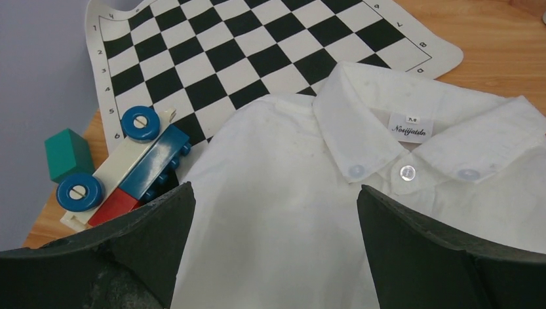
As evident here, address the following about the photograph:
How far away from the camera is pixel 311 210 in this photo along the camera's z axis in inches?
7.82

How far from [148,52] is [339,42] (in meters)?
0.223

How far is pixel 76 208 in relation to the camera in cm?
19.2

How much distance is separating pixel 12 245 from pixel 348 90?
340 millimetres

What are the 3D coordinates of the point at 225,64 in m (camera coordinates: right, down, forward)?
(-0.051, -0.097, 0.307)

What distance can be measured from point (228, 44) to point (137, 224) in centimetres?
27.3

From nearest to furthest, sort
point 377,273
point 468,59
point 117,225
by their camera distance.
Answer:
1. point 117,225
2. point 377,273
3. point 468,59

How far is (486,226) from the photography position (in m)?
0.168

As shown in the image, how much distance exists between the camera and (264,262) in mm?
178

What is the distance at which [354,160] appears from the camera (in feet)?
0.685

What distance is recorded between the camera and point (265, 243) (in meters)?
0.184

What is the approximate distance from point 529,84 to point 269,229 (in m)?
0.247

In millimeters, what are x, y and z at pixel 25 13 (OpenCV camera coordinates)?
(-248, -142, 289)

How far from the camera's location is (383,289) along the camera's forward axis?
111 millimetres

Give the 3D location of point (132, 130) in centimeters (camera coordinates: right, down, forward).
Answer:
(-10.5, -1.8, 21.4)

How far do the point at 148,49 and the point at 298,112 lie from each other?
22.0 centimetres

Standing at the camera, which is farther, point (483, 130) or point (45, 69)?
point (45, 69)

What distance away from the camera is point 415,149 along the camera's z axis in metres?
0.198

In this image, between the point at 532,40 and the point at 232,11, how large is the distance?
311mm

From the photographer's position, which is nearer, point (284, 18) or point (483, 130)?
point (483, 130)

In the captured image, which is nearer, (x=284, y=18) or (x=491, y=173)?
(x=491, y=173)

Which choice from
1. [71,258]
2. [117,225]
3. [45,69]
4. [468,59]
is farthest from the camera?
[45,69]

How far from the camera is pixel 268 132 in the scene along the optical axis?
0.225 metres
